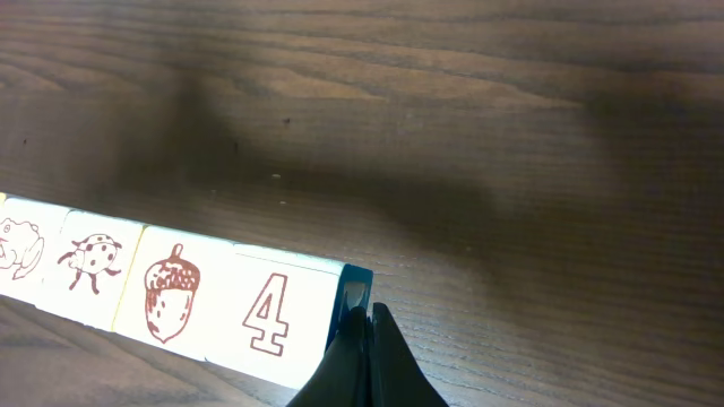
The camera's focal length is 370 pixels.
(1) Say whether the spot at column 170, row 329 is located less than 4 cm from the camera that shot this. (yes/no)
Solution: No
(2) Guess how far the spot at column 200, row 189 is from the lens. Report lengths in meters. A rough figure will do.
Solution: About 0.23 m from the camera.
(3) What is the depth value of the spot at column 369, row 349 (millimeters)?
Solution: 73 mm or so.
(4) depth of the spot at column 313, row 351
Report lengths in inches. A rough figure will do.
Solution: It's 3 in away.
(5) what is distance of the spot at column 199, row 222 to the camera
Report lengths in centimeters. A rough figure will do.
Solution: I'd say 23 cm.
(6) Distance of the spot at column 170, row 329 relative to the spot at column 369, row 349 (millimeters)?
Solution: They're about 56 mm apart.
